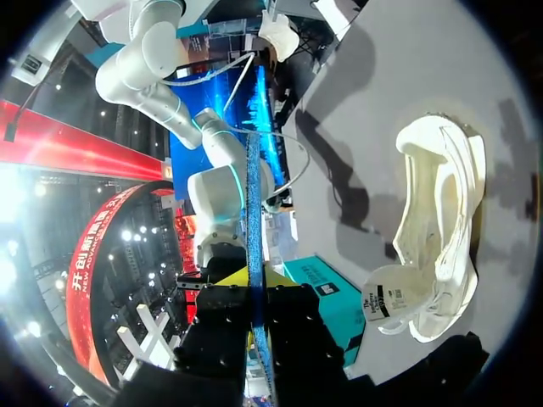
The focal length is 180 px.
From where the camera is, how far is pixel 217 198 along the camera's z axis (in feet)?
1.074

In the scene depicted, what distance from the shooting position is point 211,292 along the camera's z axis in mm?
79

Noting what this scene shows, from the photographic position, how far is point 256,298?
0.282ft

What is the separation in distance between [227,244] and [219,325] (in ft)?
0.687

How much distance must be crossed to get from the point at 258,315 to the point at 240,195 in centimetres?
28.0

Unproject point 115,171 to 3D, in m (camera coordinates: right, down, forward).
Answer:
(-3.858, -0.805, 3.393)

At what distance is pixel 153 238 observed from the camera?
5.327m

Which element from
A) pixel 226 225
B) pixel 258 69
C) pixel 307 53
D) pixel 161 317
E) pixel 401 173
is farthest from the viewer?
pixel 161 317

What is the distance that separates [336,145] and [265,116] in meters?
1.933

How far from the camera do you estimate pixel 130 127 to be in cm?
431.7

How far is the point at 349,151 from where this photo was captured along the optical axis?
0.375 meters

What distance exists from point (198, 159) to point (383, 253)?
2.195 metres

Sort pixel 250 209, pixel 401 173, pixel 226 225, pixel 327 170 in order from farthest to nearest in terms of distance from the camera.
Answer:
pixel 327 170, pixel 226 225, pixel 401 173, pixel 250 209

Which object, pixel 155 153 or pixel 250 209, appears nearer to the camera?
pixel 250 209

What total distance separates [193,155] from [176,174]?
0.342 meters

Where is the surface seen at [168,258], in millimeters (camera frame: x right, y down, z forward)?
(-3763, 2148, 6023)

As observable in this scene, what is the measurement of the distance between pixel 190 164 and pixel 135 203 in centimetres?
350.8

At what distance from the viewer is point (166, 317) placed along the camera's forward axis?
4445 millimetres

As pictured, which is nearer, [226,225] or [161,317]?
[226,225]

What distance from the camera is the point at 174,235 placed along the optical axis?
616.2 centimetres

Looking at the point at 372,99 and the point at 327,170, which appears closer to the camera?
the point at 372,99

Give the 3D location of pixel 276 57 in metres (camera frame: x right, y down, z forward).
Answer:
(0.193, -2.606, 2.430)

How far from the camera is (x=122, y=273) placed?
3525 mm
